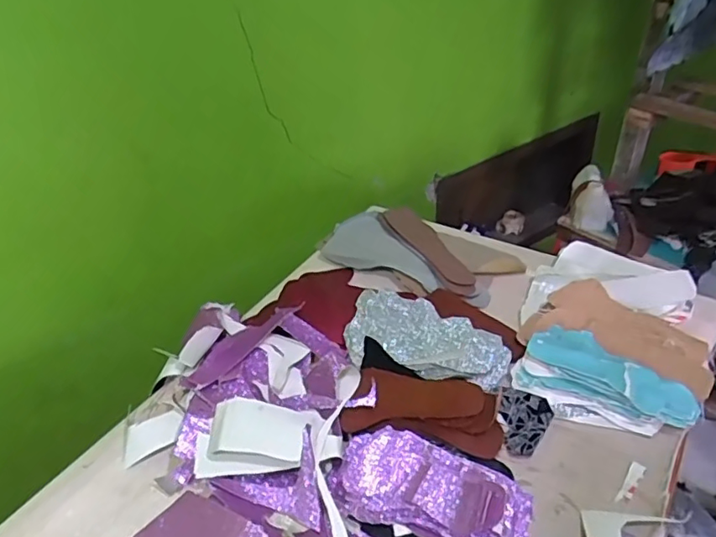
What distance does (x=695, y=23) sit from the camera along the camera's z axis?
41.24 inches

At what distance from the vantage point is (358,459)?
628 millimetres

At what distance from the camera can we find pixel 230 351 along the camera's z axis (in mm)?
754

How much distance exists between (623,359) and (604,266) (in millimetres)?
170

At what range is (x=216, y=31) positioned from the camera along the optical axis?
100.0 cm

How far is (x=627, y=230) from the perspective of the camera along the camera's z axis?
119.5 cm

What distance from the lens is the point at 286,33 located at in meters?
1.436

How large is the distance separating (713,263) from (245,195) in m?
0.952

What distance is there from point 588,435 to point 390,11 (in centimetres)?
83.1

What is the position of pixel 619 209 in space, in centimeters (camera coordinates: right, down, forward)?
(56.4, -12.7, 121.3)

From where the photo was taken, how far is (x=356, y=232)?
967mm

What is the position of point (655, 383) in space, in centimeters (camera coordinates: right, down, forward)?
(36.2, 13.9, 68.4)

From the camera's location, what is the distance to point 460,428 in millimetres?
650

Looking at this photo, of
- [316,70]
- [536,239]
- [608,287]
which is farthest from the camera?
[536,239]

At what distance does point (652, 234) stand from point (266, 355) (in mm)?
864

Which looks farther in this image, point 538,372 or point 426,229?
point 426,229

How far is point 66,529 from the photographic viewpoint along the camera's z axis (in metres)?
0.615

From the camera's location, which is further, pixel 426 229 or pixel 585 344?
pixel 426 229

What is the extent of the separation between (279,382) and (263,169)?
632 millimetres

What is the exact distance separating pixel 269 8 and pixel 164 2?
49.1cm

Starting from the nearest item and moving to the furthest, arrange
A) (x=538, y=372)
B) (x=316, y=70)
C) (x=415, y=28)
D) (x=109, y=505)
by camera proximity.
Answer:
(x=109, y=505)
(x=538, y=372)
(x=415, y=28)
(x=316, y=70)

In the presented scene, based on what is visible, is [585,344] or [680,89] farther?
[680,89]

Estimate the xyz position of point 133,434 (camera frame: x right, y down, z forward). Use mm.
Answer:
(-274, 202, 686)
